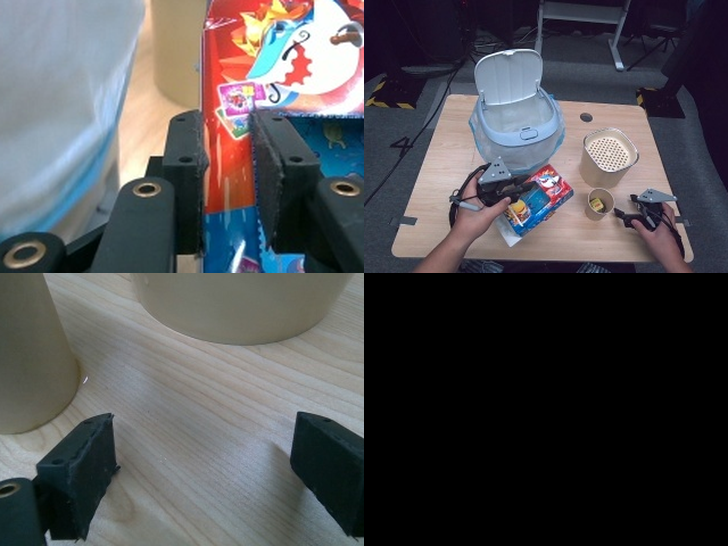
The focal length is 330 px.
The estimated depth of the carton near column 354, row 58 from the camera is 4.1 inches.
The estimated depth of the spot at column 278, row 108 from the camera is 3.8 inches.
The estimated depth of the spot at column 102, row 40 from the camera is 4.5 inches.
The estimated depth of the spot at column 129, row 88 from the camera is 14.5 inches.
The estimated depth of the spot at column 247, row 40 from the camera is 4.2 inches.
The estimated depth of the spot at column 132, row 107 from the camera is 13.7 inches.
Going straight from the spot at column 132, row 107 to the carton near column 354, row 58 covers 10.5 inches.
